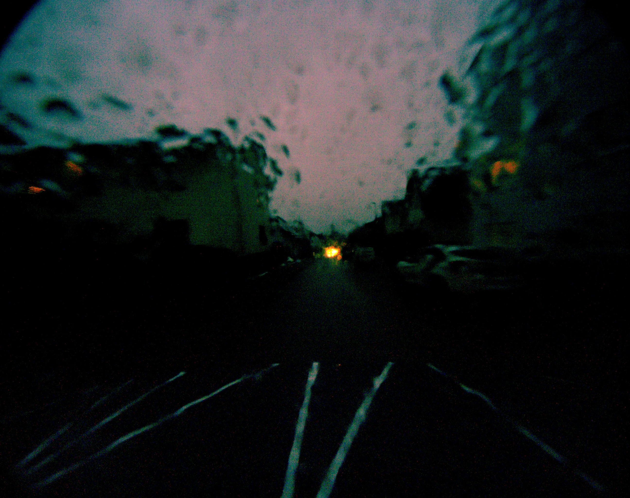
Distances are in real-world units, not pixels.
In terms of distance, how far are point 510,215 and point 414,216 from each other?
12455 millimetres

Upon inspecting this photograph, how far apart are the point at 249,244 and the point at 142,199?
244 inches

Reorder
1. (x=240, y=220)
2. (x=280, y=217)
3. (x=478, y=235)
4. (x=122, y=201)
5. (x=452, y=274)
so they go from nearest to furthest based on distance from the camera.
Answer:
1. (x=452, y=274)
2. (x=478, y=235)
3. (x=122, y=201)
4. (x=240, y=220)
5. (x=280, y=217)

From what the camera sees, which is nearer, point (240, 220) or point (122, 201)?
point (122, 201)

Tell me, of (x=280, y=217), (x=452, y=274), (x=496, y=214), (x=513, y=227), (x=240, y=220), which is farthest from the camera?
(x=280, y=217)

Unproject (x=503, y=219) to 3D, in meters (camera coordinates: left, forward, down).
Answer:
(-7.30, 8.63, -1.23)

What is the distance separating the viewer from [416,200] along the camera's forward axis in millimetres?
20130

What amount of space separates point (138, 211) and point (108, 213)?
5.11ft

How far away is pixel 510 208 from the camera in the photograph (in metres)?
8.29

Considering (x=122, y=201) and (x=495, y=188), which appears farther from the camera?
(x=122, y=201)

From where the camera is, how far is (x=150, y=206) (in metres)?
10.7

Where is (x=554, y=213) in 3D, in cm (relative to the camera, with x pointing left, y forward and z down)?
(-725, 673, -116)

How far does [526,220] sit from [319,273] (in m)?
10.9

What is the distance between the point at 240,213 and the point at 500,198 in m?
13.0

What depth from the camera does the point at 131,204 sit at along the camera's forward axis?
35.2 feet

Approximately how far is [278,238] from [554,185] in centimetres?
3547

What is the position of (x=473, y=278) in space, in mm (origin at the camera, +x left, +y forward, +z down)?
(-3528, 4958, 607)

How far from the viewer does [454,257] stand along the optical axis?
566 cm

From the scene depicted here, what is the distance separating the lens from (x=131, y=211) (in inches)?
423

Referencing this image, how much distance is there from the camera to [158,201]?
10.6m

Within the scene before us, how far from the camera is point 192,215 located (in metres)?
10.5

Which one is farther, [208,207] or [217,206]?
[217,206]

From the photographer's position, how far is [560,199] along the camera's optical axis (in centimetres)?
657
